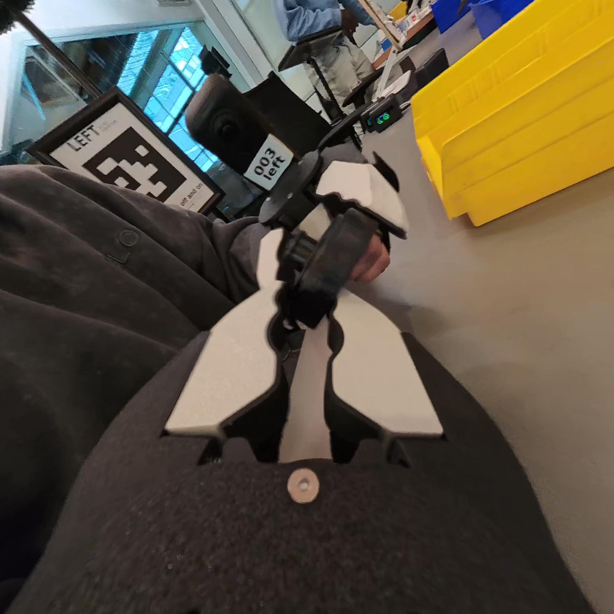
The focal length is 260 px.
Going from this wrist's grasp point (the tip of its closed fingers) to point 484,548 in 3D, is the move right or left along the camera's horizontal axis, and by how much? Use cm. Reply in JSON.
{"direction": "right", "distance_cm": 2.9}

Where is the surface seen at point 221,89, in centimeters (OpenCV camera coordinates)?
(-5.5, -14.0, 16.6)

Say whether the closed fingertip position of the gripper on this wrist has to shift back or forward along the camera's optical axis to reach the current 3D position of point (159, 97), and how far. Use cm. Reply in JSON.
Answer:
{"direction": "forward", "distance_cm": 383.5}

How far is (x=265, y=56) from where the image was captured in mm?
4101

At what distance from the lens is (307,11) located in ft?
5.245

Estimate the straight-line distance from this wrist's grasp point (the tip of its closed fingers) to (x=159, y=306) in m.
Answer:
0.275

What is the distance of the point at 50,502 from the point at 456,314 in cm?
39.0

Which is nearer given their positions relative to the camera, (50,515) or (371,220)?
(371,220)

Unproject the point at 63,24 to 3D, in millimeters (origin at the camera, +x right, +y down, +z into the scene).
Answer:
(-2052, -2380, 2170)

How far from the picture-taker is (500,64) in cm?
31.3

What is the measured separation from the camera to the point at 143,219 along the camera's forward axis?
380 mm

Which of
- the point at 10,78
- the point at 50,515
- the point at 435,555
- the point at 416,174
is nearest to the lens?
the point at 435,555

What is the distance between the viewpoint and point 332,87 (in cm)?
199.1

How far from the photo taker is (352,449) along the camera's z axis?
208mm

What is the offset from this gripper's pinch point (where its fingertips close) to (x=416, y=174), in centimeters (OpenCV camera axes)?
(18.4, -21.3, 29.0)

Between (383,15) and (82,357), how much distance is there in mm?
1245

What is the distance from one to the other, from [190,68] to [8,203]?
17.438 feet

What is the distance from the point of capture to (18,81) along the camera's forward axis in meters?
2.105

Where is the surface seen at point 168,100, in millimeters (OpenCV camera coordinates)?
(-2174, -3234, 4030)

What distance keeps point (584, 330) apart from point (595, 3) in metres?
0.372

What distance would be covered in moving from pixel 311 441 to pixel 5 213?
1.331 ft

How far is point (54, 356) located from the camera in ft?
0.803

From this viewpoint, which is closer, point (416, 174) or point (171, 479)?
point (171, 479)

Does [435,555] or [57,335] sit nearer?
[435,555]

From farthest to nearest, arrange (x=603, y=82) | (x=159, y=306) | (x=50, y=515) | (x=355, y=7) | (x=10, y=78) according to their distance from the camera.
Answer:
(x=10, y=78), (x=355, y=7), (x=159, y=306), (x=50, y=515), (x=603, y=82)

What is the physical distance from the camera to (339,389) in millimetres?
73

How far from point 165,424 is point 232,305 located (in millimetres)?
358
